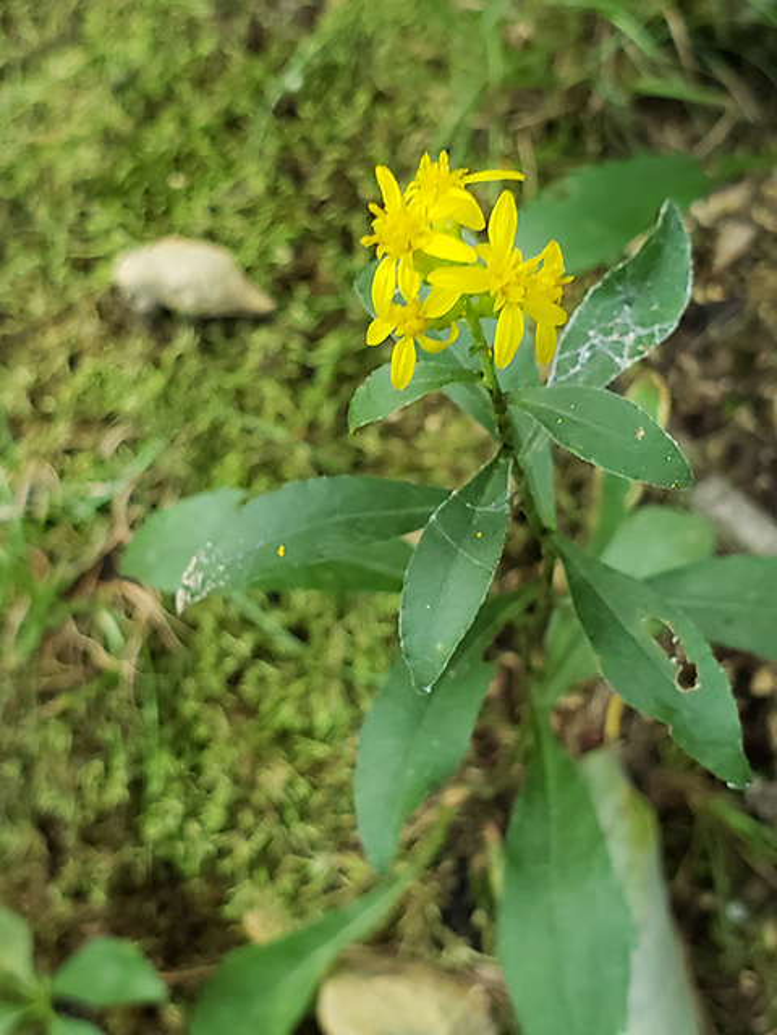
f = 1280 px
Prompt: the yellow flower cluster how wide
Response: 0.03 m.

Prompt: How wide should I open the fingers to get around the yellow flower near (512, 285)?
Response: 0.02 m.

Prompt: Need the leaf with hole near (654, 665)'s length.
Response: 0.04 m.

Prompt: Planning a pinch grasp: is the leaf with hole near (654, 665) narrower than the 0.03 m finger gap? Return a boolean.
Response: True

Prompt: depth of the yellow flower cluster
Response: 0.15 m.

